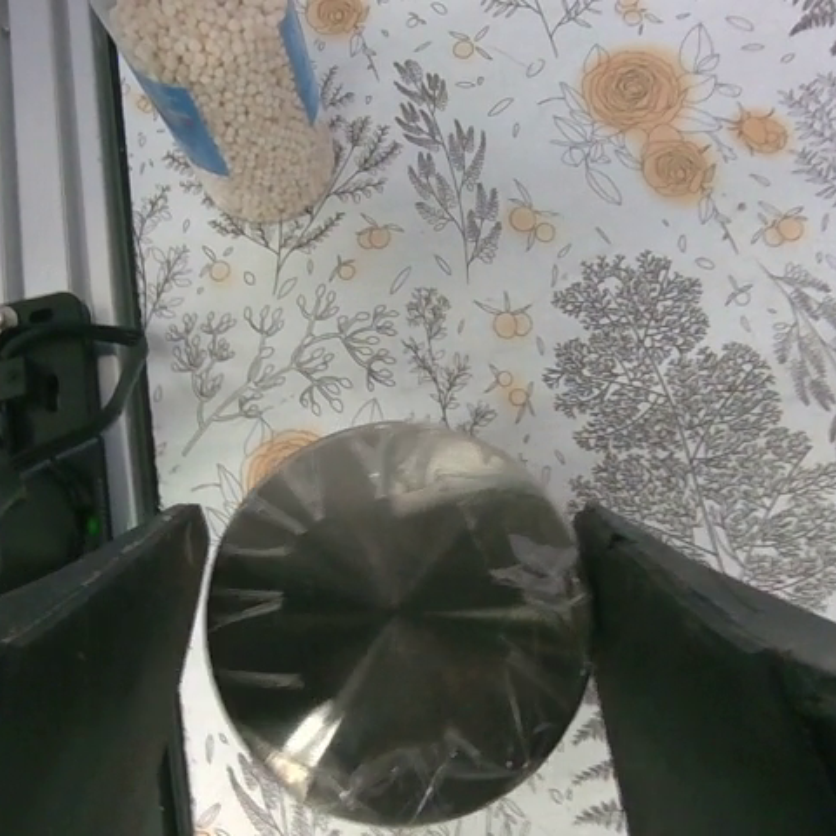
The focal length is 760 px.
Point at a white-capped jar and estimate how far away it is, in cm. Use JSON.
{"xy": [215, 53], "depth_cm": 22.8}
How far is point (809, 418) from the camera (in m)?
0.281
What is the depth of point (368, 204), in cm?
32.1
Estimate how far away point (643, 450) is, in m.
0.285
